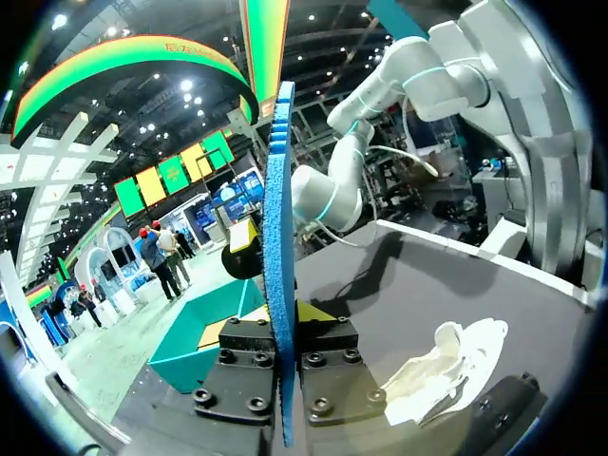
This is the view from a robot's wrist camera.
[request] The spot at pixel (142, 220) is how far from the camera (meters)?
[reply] approx. 5.129 m
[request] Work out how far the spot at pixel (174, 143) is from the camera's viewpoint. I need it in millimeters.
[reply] approx. 5284 mm
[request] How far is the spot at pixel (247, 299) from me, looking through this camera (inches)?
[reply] approx. 21.3 in
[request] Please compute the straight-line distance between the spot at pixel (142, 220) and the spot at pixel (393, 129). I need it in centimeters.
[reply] approx. 710.5 cm
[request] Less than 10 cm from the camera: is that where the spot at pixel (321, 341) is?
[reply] yes
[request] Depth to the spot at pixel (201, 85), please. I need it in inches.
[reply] approx. 149.6 in
